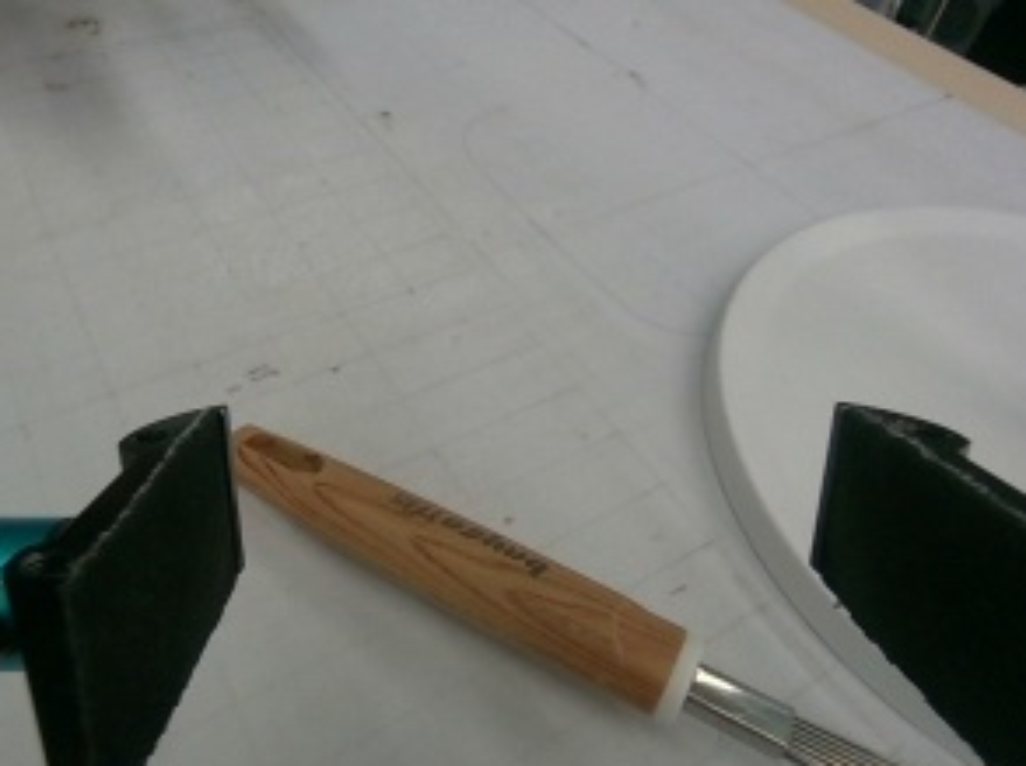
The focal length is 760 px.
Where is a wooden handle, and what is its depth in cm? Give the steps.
Location: (481, 575)
Edges: (440, 603), (480, 525)
Size in the image = √((480 - 440)² + (603 - 525)²) = 88 px
True size ≈ 1.9 cm
Distance from the camera = focal length · true size / size in the image = 760 · 1.9 / 88 = 16.4 cm
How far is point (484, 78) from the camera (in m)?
0.333
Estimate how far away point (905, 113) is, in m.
0.330
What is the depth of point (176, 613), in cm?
8.1
